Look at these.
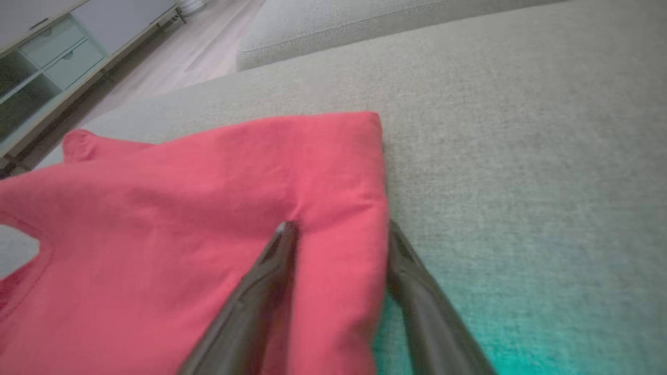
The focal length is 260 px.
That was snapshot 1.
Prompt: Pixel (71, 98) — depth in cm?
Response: Depth: 160.1 centimetres.

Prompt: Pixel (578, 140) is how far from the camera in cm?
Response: Its depth is about 10.1 centimetres.

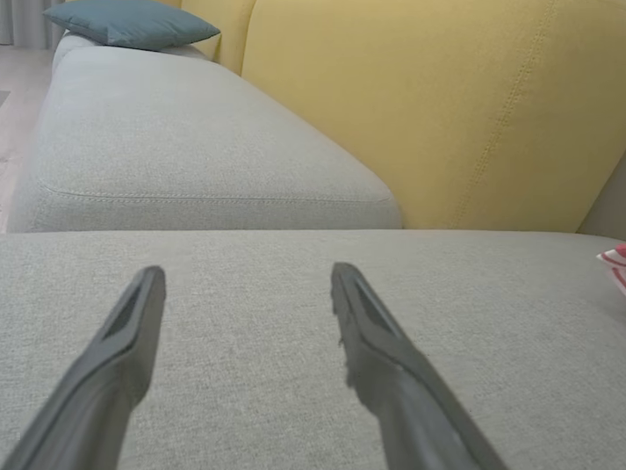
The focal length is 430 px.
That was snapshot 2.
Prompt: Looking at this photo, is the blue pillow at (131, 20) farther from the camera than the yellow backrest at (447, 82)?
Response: Yes.

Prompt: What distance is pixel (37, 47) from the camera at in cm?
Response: Close to 290.2 centimetres.

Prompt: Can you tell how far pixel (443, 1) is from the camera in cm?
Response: Estimated at 72.1 centimetres.

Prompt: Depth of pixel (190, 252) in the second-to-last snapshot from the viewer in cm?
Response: 9.6 centimetres from the camera.

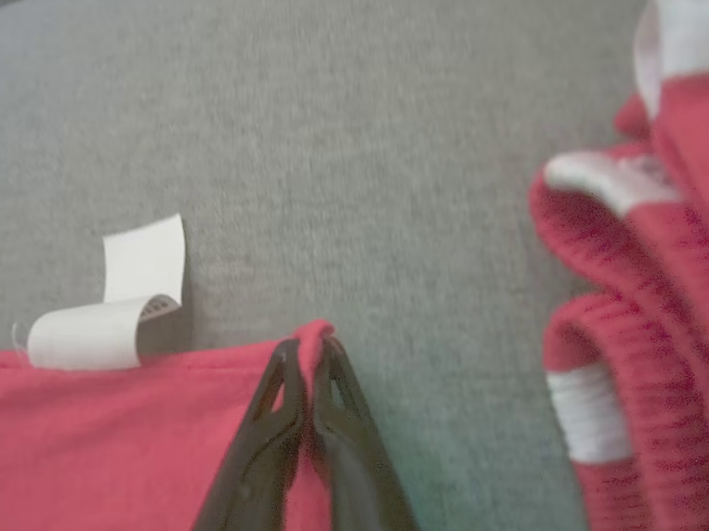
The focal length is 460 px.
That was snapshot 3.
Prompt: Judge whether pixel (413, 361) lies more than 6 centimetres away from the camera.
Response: Yes.

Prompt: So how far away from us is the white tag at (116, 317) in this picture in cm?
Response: I'd estimate 10.5 centimetres.

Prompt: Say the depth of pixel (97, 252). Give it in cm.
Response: Pixel (97, 252) sits about 13.1 centimetres away.

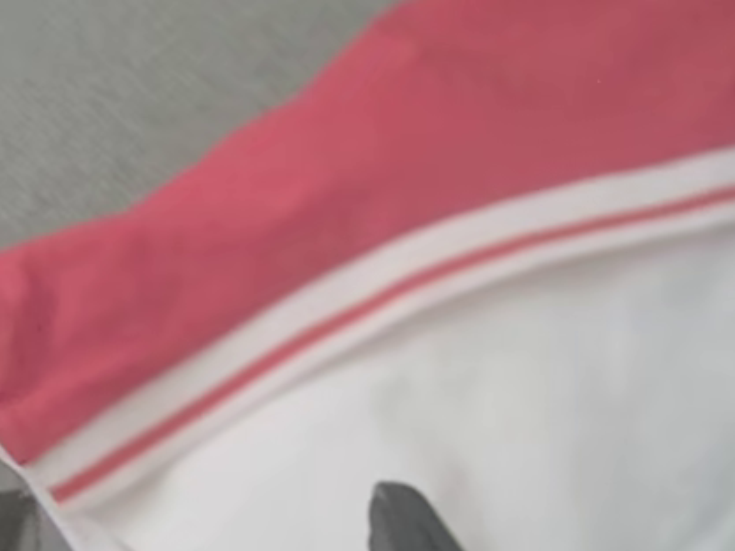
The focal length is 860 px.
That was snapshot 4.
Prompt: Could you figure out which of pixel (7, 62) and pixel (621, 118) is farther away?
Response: The more distant is pixel (7, 62).

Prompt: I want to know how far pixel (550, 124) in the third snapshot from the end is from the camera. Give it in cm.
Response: The camera is 64.1 centimetres from pixel (550, 124) in the third snapshot from the end.

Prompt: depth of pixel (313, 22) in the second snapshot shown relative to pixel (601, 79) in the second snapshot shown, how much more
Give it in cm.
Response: Around 42.3 centimetres, I think.

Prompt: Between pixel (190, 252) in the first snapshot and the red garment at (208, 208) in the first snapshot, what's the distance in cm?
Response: Roughly 1.8 centimetres in a straight line.

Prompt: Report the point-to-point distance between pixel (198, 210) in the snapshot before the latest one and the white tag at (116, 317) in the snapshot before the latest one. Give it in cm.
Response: 4.1 centimetres or so.

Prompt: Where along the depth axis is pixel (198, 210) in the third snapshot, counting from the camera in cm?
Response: The depth is 13.2 centimetres.

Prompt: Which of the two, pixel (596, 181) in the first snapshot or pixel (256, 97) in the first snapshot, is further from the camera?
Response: Pixel (256, 97) in the first snapshot, it's more distant.

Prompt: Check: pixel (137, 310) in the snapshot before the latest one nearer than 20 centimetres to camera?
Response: Yes.

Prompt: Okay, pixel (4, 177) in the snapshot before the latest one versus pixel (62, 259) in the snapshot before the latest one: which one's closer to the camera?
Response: That would be pixel (62, 259) in the snapshot before the latest one.

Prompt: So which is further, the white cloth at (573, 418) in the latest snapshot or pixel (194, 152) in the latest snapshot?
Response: Pixel (194, 152) in the latest snapshot, it's more distant.

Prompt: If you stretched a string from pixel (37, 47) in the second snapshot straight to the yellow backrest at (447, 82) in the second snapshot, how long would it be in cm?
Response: Best guess: 335.8 centimetres.

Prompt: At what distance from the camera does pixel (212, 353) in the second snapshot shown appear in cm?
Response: Depth: 23.8 centimetres.

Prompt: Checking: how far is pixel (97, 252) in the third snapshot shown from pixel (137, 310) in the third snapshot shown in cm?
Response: Around 3.8 centimetres.

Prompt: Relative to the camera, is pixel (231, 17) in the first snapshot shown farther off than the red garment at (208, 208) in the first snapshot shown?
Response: Yes.

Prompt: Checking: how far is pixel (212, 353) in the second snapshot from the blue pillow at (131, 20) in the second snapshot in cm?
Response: Best guess: 151.6 centimetres.

